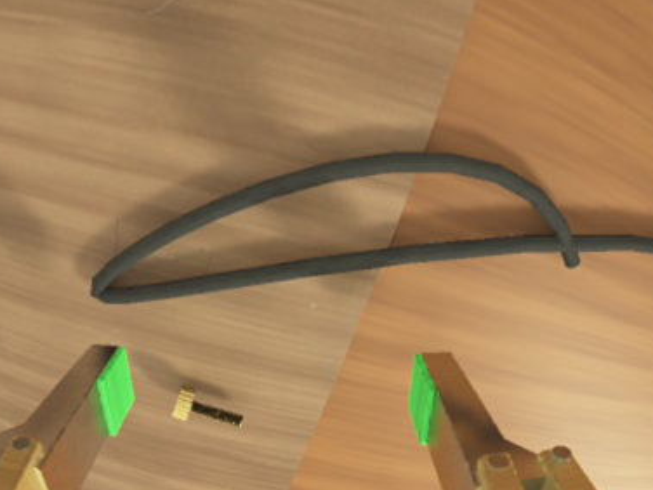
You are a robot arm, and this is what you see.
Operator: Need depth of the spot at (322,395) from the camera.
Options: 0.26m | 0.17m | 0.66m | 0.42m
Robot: 0.17m
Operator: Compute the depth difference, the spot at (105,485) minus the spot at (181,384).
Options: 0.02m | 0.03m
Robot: 0.03m
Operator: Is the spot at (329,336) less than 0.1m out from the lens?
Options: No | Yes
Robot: No
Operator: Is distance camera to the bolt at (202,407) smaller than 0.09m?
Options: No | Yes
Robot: No
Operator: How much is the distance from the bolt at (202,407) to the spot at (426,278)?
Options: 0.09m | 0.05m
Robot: 0.09m
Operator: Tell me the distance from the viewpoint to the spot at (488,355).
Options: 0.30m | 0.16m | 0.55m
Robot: 0.16m
